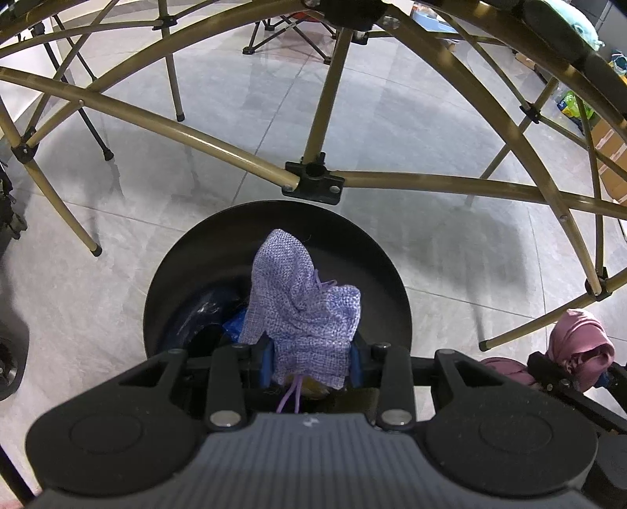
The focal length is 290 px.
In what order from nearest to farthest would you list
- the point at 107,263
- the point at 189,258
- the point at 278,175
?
the point at 278,175
the point at 189,258
the point at 107,263

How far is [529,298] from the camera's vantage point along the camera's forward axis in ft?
1.95

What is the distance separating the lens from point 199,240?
0.817 feet

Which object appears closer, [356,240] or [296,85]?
[356,240]

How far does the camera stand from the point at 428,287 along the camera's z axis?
0.56 m

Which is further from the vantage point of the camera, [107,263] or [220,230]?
[107,263]

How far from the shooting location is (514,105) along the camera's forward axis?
1.09m

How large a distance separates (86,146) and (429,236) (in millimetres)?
957

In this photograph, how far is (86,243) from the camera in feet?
1.47

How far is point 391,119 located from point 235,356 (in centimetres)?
87.8

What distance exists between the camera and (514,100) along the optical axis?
3.734 ft

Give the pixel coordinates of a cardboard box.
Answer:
(607, 141)

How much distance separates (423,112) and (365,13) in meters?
0.91

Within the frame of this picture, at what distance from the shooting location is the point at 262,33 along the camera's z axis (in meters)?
0.98

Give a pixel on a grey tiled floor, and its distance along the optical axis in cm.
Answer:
(412,129), 78.2 cm

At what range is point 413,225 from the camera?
62.3 cm

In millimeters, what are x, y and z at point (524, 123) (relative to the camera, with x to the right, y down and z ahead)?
(466, -305, 463)

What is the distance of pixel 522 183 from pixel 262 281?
3.364ft

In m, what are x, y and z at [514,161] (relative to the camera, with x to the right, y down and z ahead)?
(0.733, -0.366, 0.834)
